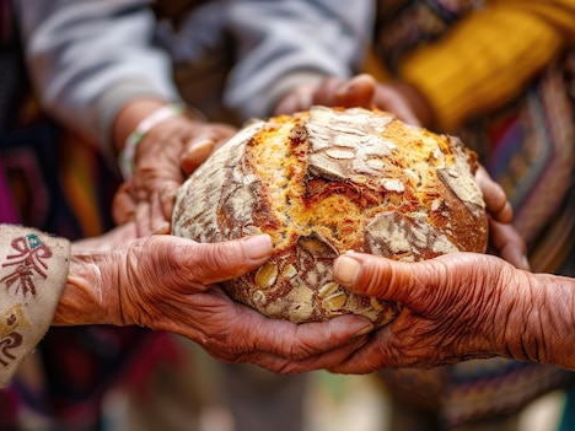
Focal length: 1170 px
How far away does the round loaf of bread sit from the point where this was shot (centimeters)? 73.0 cm
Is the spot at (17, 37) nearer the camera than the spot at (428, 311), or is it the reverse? the spot at (428, 311)
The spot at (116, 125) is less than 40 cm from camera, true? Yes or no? no
